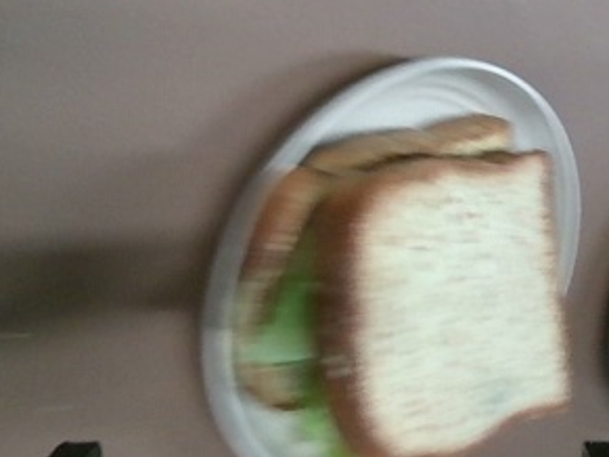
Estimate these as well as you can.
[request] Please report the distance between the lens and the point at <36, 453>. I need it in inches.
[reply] About 12.3 in.
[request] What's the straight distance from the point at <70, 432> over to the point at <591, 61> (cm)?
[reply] ~30.0 cm
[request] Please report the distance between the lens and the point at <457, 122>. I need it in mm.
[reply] The point at <457, 122> sits about 349 mm away.
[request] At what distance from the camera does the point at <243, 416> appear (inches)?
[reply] I'd say 13.3 in.
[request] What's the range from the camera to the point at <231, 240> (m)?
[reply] It's 0.302 m away.
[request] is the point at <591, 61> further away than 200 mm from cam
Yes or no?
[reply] yes
